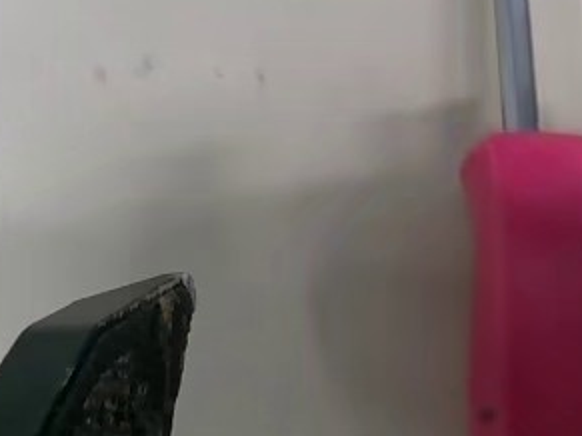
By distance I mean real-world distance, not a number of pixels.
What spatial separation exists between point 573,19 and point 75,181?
0.296ft

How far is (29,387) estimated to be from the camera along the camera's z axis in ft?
0.229

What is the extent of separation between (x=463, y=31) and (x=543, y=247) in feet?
0.164

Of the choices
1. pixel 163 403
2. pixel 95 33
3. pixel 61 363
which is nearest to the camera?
pixel 61 363

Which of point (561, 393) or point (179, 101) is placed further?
point (179, 101)

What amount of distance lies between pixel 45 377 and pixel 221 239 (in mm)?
62

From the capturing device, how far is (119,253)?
131mm

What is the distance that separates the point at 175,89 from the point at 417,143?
0.140ft

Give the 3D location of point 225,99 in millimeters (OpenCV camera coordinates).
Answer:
(-11, -20, 138)

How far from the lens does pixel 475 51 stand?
0.136 meters

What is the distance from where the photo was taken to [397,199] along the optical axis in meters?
0.131

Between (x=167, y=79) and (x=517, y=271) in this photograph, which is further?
(x=167, y=79)

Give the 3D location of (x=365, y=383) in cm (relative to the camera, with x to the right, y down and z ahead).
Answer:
(1.2, 2.6, 12.2)

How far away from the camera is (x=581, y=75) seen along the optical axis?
0.132 metres

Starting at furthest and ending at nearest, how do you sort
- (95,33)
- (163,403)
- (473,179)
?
(95,33) → (473,179) → (163,403)

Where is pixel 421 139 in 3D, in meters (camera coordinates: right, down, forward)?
(0.022, -0.013, 0.133)

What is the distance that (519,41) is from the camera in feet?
0.419

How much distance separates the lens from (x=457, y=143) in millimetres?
132

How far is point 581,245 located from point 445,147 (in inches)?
1.39

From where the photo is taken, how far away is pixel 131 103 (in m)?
0.139

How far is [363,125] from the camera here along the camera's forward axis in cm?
13.4

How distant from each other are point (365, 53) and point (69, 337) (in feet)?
0.266

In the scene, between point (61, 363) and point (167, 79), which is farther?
point (167, 79)
